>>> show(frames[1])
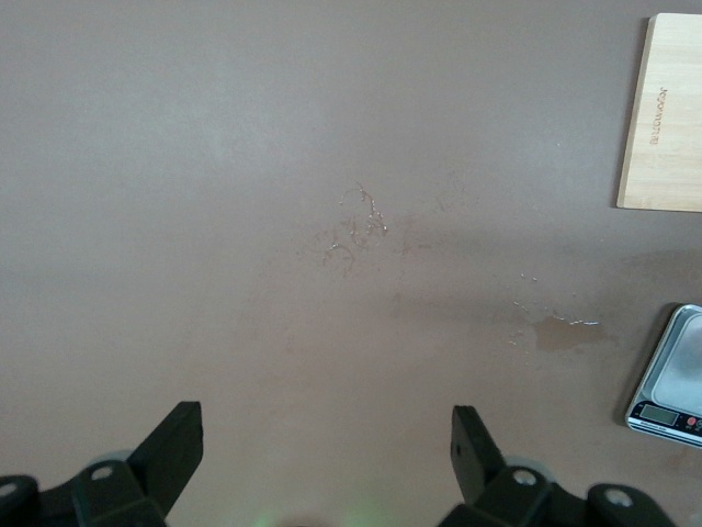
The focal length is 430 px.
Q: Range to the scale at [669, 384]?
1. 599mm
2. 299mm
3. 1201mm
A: 1
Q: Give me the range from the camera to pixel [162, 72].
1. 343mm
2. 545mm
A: 2
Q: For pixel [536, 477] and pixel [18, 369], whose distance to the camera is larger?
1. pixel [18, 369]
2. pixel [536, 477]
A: 1
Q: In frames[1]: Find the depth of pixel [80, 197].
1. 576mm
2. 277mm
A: 1
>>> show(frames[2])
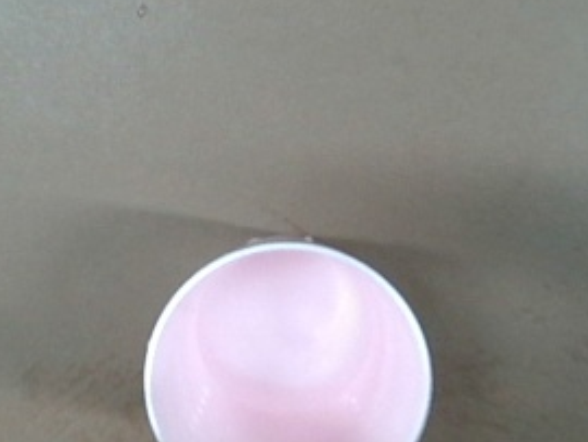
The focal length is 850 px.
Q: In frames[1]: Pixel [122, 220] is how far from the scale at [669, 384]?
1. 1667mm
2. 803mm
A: 2
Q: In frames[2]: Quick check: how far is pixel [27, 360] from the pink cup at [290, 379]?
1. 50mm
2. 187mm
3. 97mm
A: 3
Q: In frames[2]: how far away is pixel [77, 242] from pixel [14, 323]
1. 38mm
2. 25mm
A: 1
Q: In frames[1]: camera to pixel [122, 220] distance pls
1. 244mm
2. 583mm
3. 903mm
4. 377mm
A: 2
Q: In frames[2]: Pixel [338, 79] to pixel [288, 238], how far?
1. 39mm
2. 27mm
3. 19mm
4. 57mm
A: 4
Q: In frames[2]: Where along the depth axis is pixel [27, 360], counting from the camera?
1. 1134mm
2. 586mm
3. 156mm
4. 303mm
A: 4
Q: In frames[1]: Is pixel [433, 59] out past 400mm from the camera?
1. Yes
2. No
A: 1
